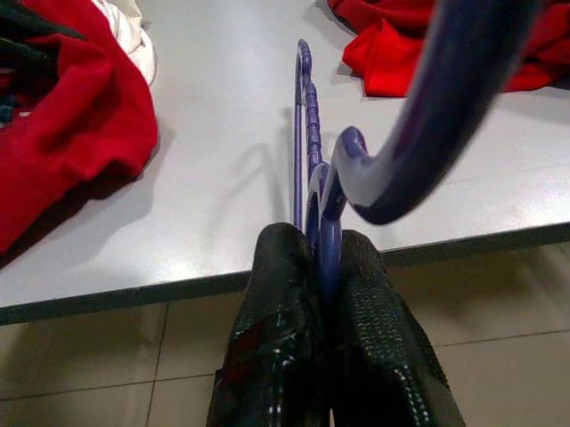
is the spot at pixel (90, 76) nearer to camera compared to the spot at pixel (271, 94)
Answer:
Yes.
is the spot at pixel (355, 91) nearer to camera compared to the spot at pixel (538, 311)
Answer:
Yes.
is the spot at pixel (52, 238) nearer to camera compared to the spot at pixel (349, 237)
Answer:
No.
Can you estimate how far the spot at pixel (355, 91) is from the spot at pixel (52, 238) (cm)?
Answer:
24.8 centimetres.
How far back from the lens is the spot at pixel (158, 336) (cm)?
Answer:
94.0 centimetres.
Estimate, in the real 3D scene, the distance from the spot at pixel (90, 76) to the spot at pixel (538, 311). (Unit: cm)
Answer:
103.8 centimetres.
